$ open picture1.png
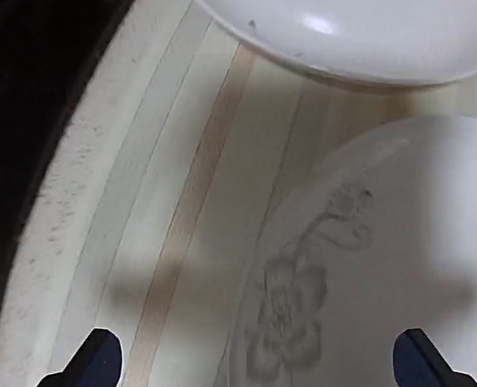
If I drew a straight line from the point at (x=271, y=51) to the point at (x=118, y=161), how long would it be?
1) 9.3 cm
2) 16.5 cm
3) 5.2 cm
1) 9.3 cm
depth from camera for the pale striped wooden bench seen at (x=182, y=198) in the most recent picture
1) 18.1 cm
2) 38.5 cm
1) 18.1 cm
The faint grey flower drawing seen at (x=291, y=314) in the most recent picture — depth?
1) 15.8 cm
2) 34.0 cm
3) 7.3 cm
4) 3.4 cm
1) 15.8 cm
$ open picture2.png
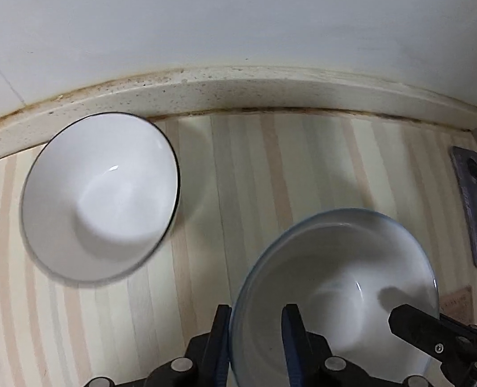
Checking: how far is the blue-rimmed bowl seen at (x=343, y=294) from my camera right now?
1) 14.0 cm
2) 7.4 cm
1) 14.0 cm
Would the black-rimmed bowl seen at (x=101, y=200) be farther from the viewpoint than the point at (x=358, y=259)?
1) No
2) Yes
2) Yes
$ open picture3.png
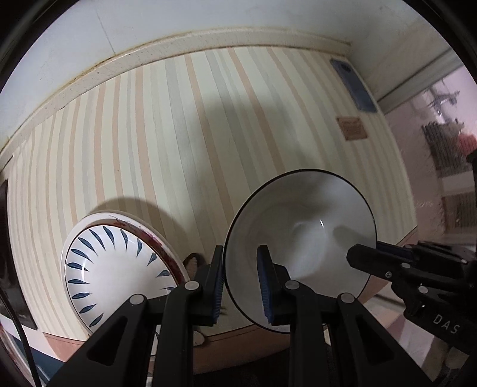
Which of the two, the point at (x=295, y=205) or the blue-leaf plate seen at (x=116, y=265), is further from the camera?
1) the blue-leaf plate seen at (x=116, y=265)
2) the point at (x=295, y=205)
1) the blue-leaf plate seen at (x=116, y=265)
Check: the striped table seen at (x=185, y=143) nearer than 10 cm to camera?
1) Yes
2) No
2) No
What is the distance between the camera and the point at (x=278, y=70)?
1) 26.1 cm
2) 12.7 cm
1) 26.1 cm
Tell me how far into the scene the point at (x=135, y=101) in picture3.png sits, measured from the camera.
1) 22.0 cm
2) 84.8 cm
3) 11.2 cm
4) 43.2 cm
1) 22.0 cm
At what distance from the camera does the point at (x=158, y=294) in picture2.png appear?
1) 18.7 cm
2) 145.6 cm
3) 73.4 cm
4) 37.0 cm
1) 18.7 cm
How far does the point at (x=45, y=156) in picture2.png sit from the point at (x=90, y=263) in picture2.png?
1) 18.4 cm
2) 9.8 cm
2) 9.8 cm
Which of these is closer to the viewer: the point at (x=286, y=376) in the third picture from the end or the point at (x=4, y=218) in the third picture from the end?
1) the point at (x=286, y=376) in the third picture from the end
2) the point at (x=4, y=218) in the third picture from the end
1) the point at (x=286, y=376) in the third picture from the end
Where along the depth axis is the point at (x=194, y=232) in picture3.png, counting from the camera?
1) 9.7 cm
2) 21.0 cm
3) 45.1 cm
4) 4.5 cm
2) 21.0 cm
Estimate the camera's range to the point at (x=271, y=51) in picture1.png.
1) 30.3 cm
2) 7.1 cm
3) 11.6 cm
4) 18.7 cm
4) 18.7 cm
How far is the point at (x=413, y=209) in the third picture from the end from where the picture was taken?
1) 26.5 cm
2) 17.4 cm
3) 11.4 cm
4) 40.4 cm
2) 17.4 cm
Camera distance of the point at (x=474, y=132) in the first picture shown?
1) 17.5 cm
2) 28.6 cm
1) 17.5 cm
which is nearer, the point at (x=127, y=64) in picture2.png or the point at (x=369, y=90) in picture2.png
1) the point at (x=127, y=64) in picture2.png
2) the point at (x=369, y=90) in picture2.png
1) the point at (x=127, y=64) in picture2.png
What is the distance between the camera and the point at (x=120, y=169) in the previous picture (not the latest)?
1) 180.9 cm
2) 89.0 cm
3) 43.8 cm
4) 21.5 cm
4) 21.5 cm
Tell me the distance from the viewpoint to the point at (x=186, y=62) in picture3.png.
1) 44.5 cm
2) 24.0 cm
2) 24.0 cm
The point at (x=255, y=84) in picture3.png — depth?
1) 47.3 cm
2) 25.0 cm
2) 25.0 cm
